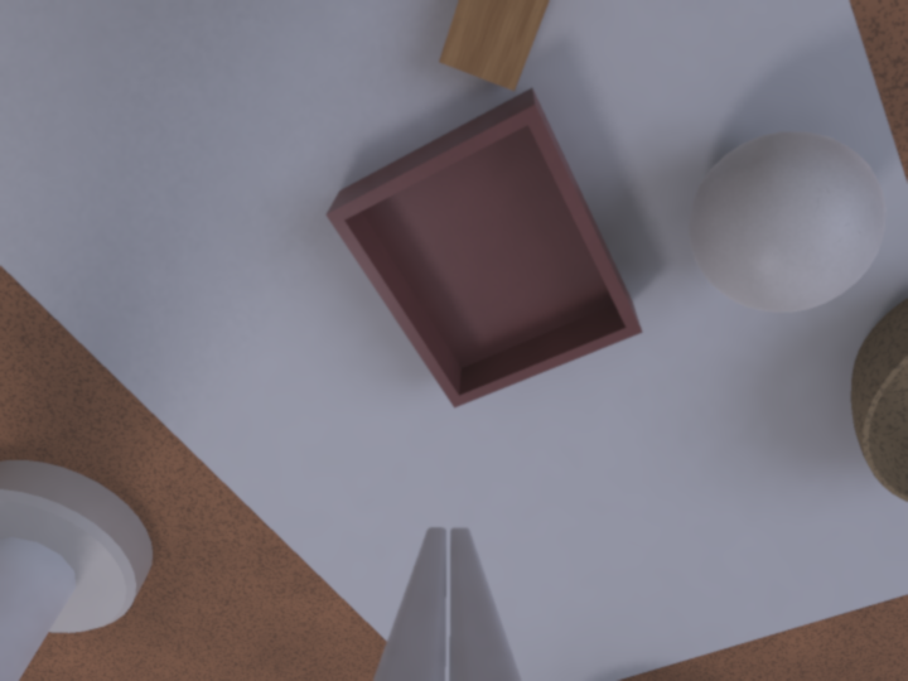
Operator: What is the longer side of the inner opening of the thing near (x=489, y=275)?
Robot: ~7.2 cm.
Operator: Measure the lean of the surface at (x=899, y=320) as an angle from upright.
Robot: ~18 degrees.
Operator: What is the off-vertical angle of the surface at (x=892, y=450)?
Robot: ~20 degrees.
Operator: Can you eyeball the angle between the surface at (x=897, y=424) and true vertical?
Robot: ~90 degrees.
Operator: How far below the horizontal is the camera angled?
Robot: ~58 degrees.
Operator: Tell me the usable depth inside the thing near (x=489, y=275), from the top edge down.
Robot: ~1.7 cm.
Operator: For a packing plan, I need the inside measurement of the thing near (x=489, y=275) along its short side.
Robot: ~6.0 cm.
